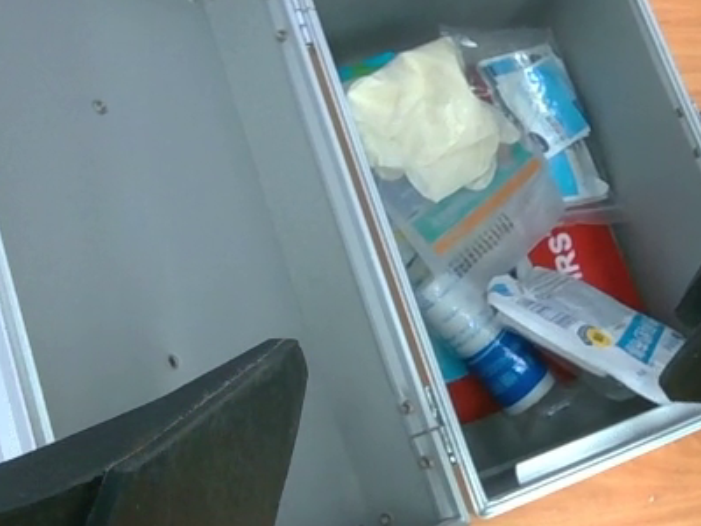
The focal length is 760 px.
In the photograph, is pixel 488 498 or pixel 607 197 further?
pixel 607 197

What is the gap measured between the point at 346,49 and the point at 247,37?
8.9 centimetres

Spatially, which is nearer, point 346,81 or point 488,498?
point 488,498

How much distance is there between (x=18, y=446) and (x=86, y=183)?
0.11 m

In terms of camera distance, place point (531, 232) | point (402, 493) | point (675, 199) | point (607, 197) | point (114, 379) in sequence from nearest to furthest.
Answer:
1. point (114, 379)
2. point (402, 493)
3. point (675, 199)
4. point (531, 232)
5. point (607, 197)

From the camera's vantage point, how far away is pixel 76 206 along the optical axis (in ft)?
0.78

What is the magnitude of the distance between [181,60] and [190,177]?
0.06 m

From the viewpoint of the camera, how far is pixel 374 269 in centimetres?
29.5

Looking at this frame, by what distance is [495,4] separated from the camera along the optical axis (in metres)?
0.40

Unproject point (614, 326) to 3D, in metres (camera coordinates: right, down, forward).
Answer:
(0.129, 0.031, 0.354)

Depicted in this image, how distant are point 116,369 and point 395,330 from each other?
102 mm

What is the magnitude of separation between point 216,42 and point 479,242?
14.7cm

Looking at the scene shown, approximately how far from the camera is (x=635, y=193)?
1.285ft

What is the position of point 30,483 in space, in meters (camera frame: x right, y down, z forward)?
(-0.033, 0.023, 0.088)

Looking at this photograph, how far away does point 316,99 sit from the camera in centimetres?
31.3

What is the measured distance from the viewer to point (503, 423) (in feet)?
1.29

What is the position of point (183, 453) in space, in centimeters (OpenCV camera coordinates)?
(-2.1, 2.5, 10.4)

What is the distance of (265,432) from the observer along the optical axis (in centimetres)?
13.6

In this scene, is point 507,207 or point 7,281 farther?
point 507,207

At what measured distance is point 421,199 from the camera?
36.8 centimetres

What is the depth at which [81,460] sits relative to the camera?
0.10 meters

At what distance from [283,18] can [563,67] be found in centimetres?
18.0

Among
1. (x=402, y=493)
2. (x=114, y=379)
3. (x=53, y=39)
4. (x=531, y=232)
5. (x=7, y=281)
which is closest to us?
(x=7, y=281)
